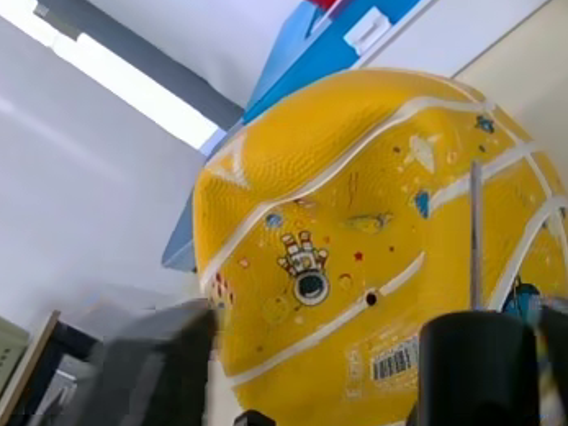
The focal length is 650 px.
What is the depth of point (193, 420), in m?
0.083
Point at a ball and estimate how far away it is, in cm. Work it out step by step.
Position in the image: (378, 253)
Endpoints: (229, 379), (513, 120)
Span in the image = sqrt((513 - 229)^2 + (379 - 120)^2) = 384 px
Real span: about 16.3 cm
Distance from the camera = focal length * real span / span in the image = 650 * 16.3 / 384 = 27.6 cm
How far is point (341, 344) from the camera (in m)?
0.280
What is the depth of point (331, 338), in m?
0.284
